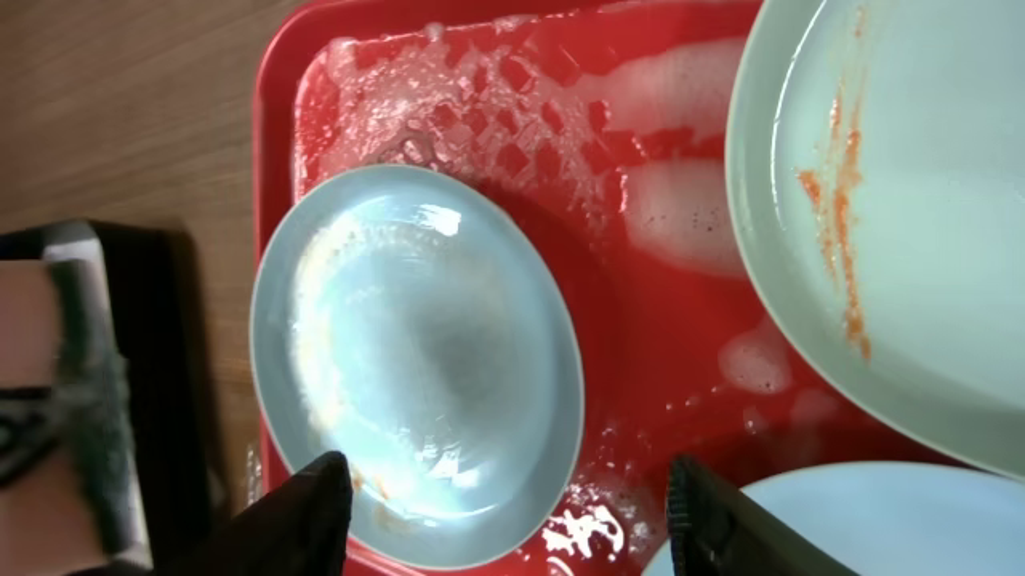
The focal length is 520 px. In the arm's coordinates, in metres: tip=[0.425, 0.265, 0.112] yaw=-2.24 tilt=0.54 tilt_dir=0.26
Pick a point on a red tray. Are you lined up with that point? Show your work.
Red tray: at (561, 106)
Going straight down, the gripper lands at: (641, 347)
Offset right in the image: about -0.035 m
Offset up in the image: about 0.092 m
Image right, in the arm's axes = (cos(yaw), sin(yaw)) = (cos(-2.24), sin(-2.24)) = (-0.620, -0.784)
Image up, in the arm's axes = (-sin(yaw), cos(yaw)) = (0.784, -0.620)
Move = offset right * image right + offset up * image up = -0.035 * (-0.620, -0.784) + 0.092 * (0.784, -0.620) = (0.094, -0.030) m
Goal = tip + move = (0.425, 0.265) + (0.094, -0.030) = (0.519, 0.235) m
Length of the move = sqrt(0.094^2 + (-0.030)^2) = 0.099 m
Lined up (within 0.02 m)? 0.099 >= 0.02, so no
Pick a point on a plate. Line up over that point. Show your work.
Plate: at (414, 338)
Going straight down, the gripper lands at: (641, 347)
Offset right in the image: about -0.107 m
Offset up in the image: about -0.008 m
Image right, in the arm's axes = (cos(yaw), sin(yaw)) = (cos(-2.24), sin(-2.24)) = (-0.620, -0.784)
Image up, in the arm's axes = (-sin(yaw), cos(yaw)) = (0.784, -0.620)
Move = offset right * image right + offset up * image up = -0.107 * (-0.620, -0.784) + (-0.008) * (0.784, -0.620) = (0.060, 0.089) m
Goal = tip + move = (0.425, 0.265) + (0.060, 0.089) = (0.485, 0.354) m
Length of the move = sqrt(0.060^2 + 0.089^2) = 0.107 m
Lined up before the move (within 0.02 m)? 0.107 >= 0.02, so no
